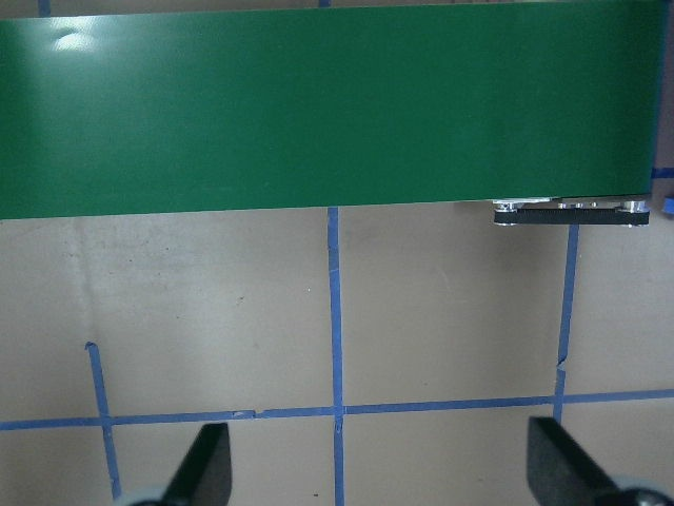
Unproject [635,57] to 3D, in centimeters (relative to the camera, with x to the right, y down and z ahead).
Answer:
(23.2, -15.3, 38.2)

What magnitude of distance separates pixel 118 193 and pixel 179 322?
154mm

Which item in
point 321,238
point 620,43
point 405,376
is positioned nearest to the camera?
point 620,43

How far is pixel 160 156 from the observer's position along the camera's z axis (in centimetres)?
39.0

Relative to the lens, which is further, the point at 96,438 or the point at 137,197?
the point at 96,438

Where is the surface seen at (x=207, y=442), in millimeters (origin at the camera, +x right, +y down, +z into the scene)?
(-35, 51, 131)

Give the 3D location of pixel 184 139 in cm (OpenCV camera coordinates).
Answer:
(-12.2, -9.0, 38.7)

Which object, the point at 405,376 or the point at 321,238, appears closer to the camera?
the point at 321,238

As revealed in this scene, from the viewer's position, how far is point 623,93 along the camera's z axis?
1.273 feet

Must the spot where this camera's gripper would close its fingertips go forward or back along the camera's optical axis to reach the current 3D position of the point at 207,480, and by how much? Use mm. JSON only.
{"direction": "back", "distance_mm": 39}

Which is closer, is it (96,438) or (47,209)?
(47,209)

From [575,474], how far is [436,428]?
0.443 meters

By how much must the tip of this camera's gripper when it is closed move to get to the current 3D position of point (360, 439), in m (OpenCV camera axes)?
(0.011, 0.144, 0.371)

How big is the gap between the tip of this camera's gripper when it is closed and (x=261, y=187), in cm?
27.1

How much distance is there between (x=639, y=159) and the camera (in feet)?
1.315

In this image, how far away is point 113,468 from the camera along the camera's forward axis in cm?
53.0

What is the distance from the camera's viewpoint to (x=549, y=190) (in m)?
0.402

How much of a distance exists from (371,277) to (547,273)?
0.178 metres

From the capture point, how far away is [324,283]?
48.9 cm

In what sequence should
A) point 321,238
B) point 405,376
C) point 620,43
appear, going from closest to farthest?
point 620,43 < point 321,238 < point 405,376

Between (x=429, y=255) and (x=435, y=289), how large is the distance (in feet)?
0.118

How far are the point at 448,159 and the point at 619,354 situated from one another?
0.307 metres

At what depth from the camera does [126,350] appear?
499 mm

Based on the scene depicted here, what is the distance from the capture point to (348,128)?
1.268ft

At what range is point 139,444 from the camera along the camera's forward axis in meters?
0.524

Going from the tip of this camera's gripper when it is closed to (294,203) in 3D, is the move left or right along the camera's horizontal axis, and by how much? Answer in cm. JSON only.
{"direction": "left", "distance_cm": 4.8}

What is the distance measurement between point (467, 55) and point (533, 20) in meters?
0.055
